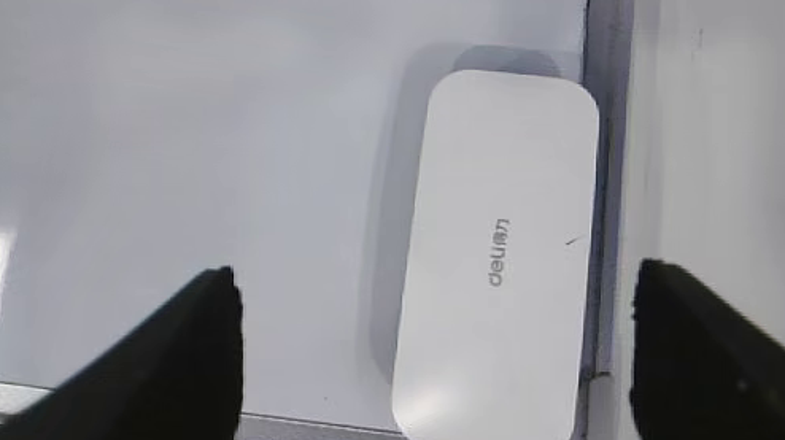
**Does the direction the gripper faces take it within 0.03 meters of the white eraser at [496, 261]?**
Nope.

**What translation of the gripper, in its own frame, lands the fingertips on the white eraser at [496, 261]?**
0.023 meters right / 0.068 meters down / 0.122 meters forward.

